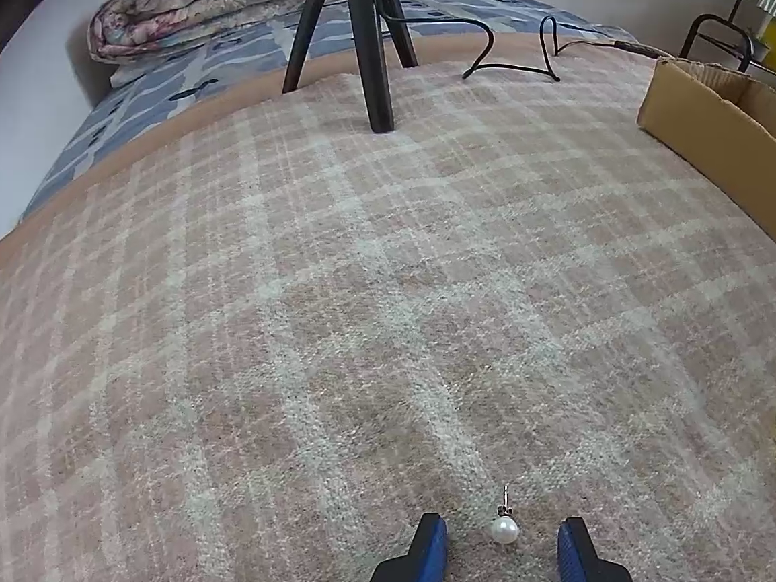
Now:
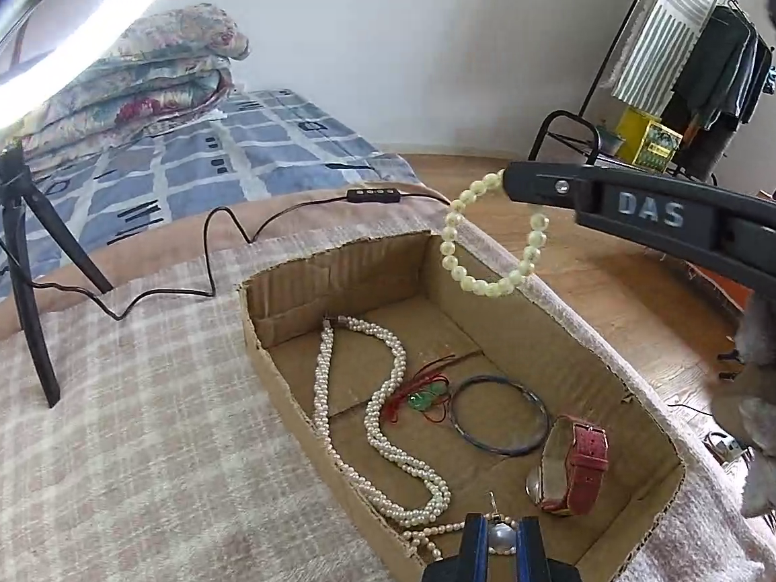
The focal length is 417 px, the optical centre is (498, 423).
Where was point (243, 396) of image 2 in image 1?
[649, 146]
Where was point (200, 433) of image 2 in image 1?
[628, 159]
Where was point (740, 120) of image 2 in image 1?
out of view
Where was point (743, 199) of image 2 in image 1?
moved
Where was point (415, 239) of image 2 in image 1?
[740, 78]
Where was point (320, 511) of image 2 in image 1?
[757, 233]
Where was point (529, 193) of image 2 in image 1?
moved
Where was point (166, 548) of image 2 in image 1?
[641, 230]
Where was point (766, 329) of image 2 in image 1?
moved
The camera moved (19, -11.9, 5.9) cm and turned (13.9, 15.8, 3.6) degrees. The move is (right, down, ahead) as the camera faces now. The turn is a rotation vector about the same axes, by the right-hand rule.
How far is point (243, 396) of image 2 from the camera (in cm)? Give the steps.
Match in image 1: (649, 146)
Lens distortion: too large to triangulate
Depth: about 23.4 cm
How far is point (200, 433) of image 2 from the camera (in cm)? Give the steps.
Match in image 1: (628, 159)
Lens distortion: too large to triangulate
Depth: about 20.7 cm
